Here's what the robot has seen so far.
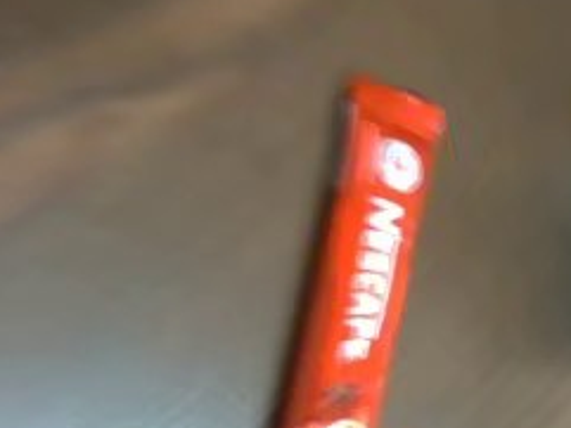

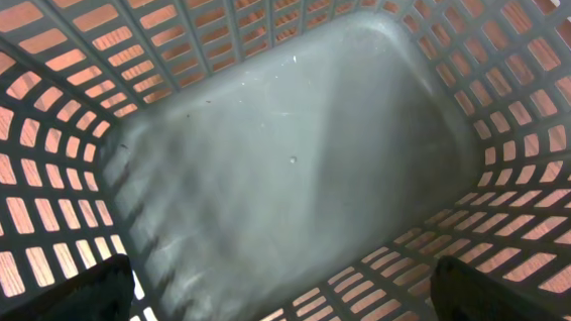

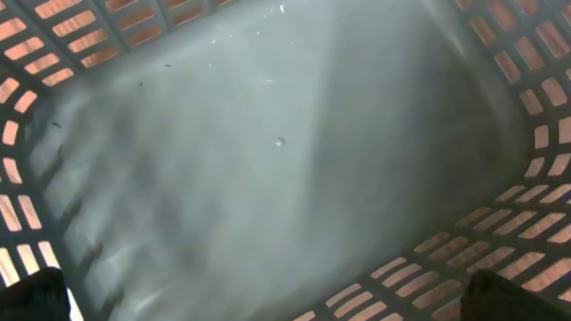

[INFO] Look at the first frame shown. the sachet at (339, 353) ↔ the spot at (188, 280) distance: 4.6 centimeters
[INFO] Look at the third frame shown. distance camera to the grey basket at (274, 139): 30.4 centimeters
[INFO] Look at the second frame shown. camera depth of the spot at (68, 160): 28.3 centimeters
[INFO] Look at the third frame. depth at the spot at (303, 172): 30.3 centimeters
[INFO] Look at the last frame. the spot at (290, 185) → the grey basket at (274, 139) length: 3.4 centimeters
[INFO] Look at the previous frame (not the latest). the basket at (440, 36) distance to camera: 32.2 centimeters
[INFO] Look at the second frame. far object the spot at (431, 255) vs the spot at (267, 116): the spot at (267, 116)
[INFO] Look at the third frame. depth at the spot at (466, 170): 31.4 centimeters
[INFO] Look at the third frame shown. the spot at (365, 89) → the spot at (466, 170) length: 9.1 centimeters
